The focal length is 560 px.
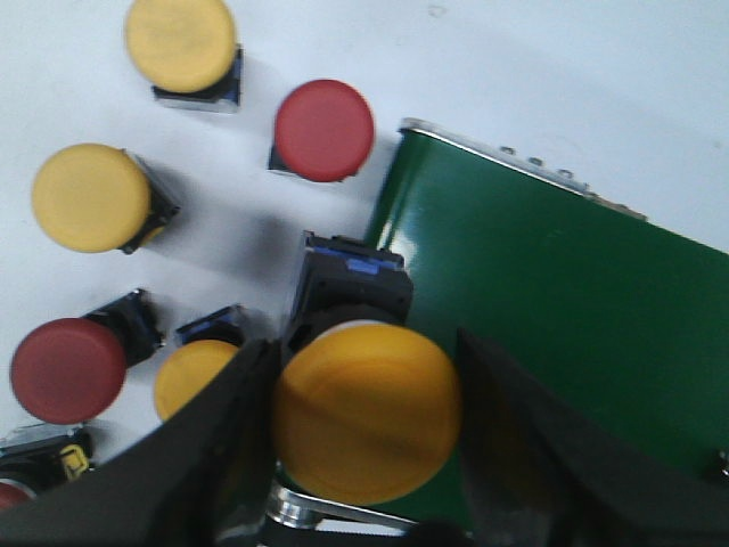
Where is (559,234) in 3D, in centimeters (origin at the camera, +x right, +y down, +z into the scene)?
(8.0, -0.6, 23.2)

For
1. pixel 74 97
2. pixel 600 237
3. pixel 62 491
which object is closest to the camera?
pixel 62 491

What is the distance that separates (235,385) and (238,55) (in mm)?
190

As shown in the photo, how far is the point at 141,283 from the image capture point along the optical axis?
0.894 feet

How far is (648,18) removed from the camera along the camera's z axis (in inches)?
12.06

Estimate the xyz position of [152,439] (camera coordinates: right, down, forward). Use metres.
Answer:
(-0.030, 0.027, 0.079)

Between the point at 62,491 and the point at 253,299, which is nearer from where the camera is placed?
the point at 62,491

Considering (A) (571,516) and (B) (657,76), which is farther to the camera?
(B) (657,76)

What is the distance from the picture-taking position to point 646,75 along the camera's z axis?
1.013 feet

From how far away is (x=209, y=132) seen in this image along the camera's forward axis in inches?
10.69

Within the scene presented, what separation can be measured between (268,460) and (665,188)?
0.29m

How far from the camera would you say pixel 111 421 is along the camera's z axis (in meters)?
0.27

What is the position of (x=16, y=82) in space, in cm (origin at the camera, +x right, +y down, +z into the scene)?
(-15.8, -7.5, 25.6)

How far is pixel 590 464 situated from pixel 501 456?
0.082 ft

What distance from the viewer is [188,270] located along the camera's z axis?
0.28 meters

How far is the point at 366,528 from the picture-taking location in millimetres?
237

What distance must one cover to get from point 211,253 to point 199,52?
10.8 centimetres

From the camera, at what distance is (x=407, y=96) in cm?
28.7

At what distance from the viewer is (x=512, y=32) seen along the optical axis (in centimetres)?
29.3

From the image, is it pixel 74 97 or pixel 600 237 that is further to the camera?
pixel 74 97

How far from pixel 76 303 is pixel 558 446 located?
0.25 metres

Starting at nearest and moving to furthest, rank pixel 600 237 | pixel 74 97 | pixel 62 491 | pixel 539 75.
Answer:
pixel 62 491
pixel 600 237
pixel 74 97
pixel 539 75

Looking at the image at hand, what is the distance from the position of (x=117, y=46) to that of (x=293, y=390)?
22.1cm
